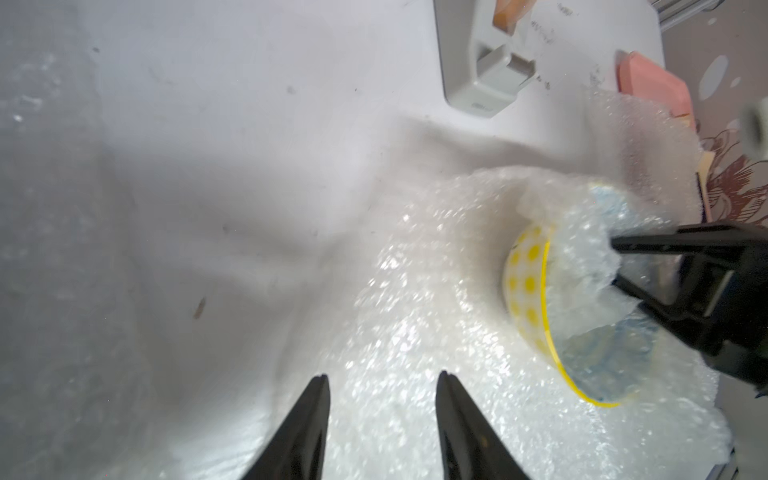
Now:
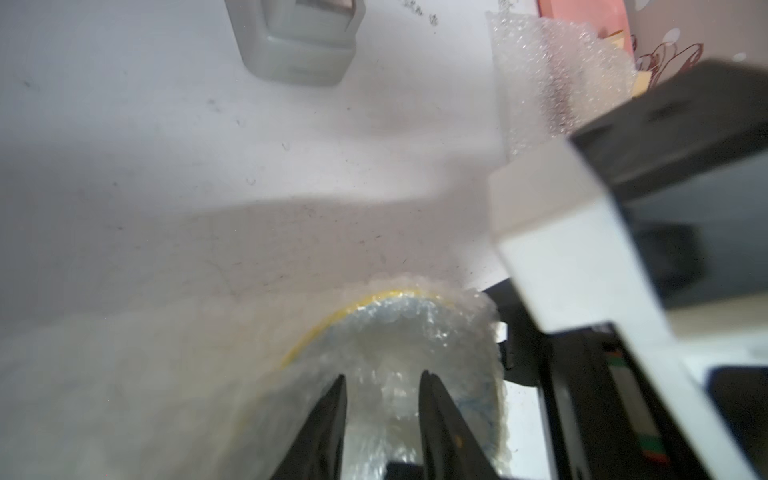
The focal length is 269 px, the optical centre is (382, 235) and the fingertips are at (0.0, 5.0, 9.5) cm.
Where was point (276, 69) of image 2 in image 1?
[466, 103]
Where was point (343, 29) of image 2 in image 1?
[519, 83]
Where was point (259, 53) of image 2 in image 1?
[462, 93]
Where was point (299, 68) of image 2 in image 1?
[479, 104]
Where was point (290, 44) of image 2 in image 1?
[485, 88]
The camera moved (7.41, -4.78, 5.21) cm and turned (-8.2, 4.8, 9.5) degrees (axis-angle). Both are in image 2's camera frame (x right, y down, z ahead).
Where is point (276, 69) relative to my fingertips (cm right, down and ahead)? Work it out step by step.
Match in image 1: (466, 103)
Lens distortion: small
Corrected for the turn = (466, 103) rotated by (8.2, -4.8, -9.5) degrees = (421, 43)
Disparity in x = 421 - 276 = 145 px
Pixels from centre = 421 - 382 = 39 px
Depth = (focal length · move right - pixels from centre · move ahead) / disparity = (269 · 7.41 - 39 · 5.21) / 145 = (1993.29 - 203.19) / 145 = 1790.1 / 145 = 12.3 cm
Right of the camera ≈ -4.9 cm
Down from the camera ≈ -7.1 cm
From the fingertips = (right, down, depth) - fingertips = (-4.9, -7.1, 12.3) - (0.0, 5.0, 9.5) = (-4.9, -12.1, 2.8) cm
Would closing now pinch that exact spot? no
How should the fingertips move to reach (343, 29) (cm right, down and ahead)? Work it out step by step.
Match in image 1: (519, 83)
Lens distortion: small
Corrected for the turn = (519, 83) rotated by (8.2, -4.8, -9.5) degrees = (473, 13)
Disparity in x = 473 - 343 = 130 px
Pixels from centre = 473 - 382 = 91 px
Depth = (focal length · move right - pixels from centre · move ahead) / disparity = (269 · 7.41 - 91 · 5.21) / 130 = (1993.29 - 474.11) / 130 = 1519.18 / 130 = 11.7 cm
Right of the camera ≈ -1.7 cm
Down from the camera ≈ -8.4 cm
From the fingertips = (right, down, depth) - fingertips = (-1.7, -8.4, 11.7) - (0.0, 5.0, 9.5) = (-1.7, -13.4, 2.2) cm
Would closing now pinch that exact spot? no
